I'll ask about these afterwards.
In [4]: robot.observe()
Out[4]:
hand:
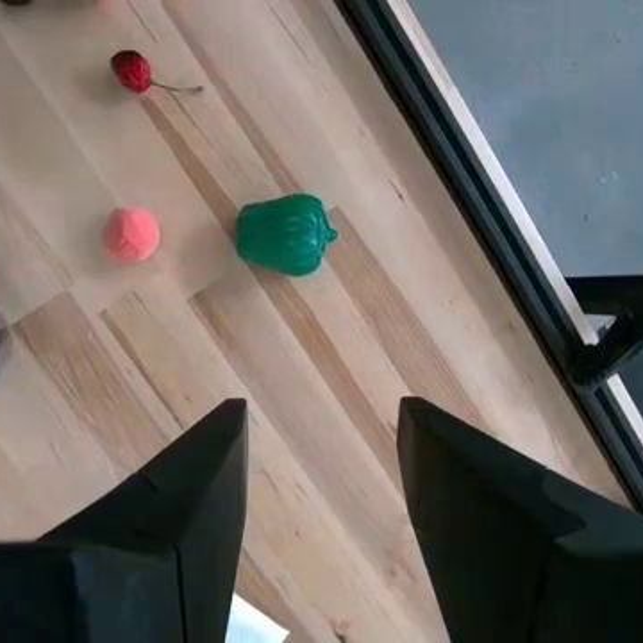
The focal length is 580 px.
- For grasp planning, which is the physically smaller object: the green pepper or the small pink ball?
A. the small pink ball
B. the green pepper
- A
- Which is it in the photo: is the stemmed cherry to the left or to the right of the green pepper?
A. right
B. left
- B
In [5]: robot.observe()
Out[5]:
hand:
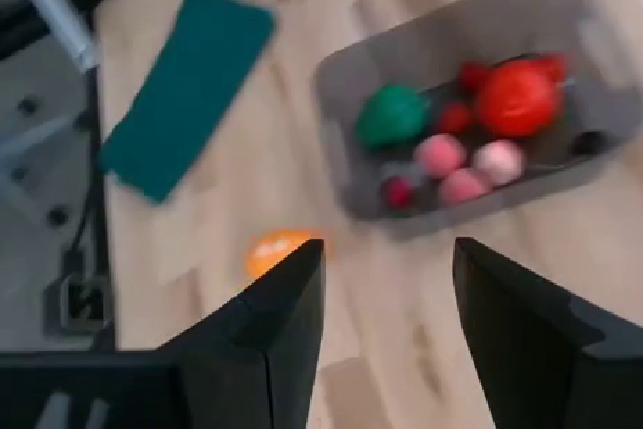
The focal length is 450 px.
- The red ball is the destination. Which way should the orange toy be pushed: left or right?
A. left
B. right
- B
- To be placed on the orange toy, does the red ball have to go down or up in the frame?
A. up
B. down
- B
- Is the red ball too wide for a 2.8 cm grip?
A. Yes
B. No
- A
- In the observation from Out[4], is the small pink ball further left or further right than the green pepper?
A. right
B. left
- B
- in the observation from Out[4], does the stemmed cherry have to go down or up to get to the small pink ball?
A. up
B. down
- B
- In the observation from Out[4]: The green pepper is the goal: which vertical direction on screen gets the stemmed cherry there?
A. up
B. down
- B
